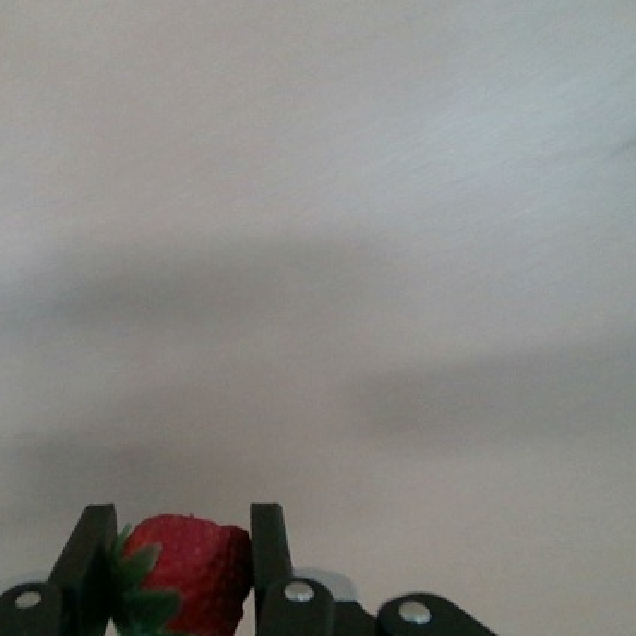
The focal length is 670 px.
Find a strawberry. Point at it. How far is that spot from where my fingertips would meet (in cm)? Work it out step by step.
Where the fingertips would meet: pixel (181, 537), depth ≈ 16.4 cm
Strawberry: pixel (180, 568), depth ≈ 13.4 cm
Ahead = object depth − fingertip depth = 13.4 − 16.4 = -3.0 cm
Right of the fingertips ≈ 0.2 cm
Down from the fingertips ≈ -0.5 cm
Total distance = √(ahead² + right² + down²) = √((-3.0)² + 0.2² + (-0.5)²) = 3.0 cm
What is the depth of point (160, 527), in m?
0.14
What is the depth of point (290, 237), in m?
0.24
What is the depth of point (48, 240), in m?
0.26
